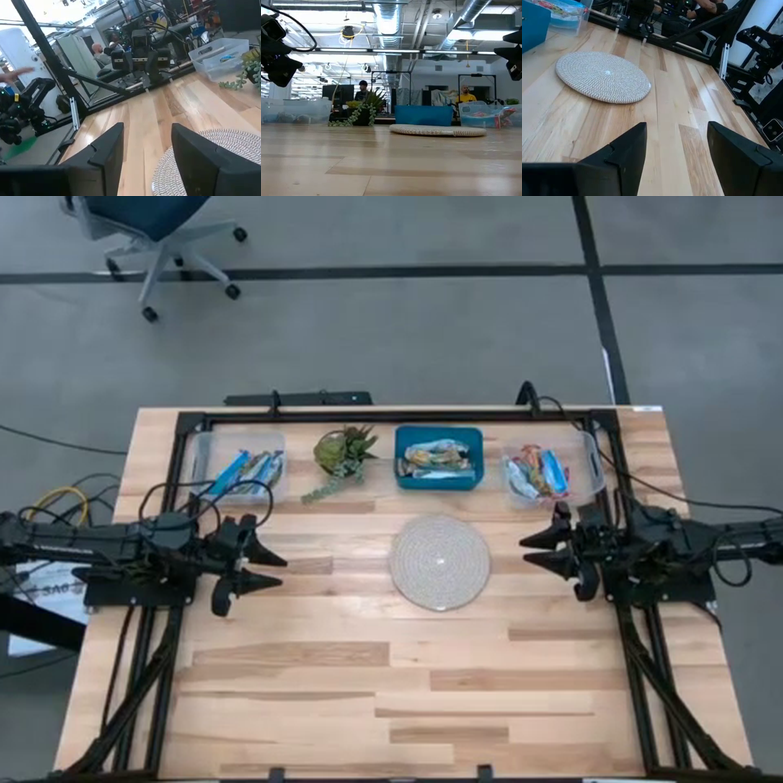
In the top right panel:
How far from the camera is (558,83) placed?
1.058 feet

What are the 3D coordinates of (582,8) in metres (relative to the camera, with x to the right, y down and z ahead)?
(-0.201, -0.258, 0.526)

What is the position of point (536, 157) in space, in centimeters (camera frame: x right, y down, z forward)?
(-13.1, 6.7, 20.7)

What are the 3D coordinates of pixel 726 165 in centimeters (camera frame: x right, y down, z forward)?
(3.4, 3.1, 7.9)

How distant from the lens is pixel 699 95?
48.7 centimetres

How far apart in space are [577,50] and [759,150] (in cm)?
46.3

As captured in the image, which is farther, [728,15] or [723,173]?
[728,15]

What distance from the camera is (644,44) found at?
2.213 ft

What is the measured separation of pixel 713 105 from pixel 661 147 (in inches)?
9.68

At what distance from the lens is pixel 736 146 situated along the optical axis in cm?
7.0

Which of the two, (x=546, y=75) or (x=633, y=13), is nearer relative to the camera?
(x=546, y=75)

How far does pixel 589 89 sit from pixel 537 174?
1.004 feet

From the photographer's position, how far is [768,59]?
0.764 meters

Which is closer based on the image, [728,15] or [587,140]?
[587,140]

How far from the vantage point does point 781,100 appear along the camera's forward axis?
2156mm

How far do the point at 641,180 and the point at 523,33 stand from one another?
32.4 centimetres

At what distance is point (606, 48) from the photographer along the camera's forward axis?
521 millimetres

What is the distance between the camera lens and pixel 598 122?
28.0 cm

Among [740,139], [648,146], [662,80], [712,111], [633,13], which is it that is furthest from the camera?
[633,13]

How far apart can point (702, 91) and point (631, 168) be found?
0.469 metres

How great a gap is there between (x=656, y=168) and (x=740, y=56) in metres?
3.504

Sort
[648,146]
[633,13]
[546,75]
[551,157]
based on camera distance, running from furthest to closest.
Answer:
[633,13] > [546,75] > [648,146] > [551,157]

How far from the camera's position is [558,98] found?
29.4 cm
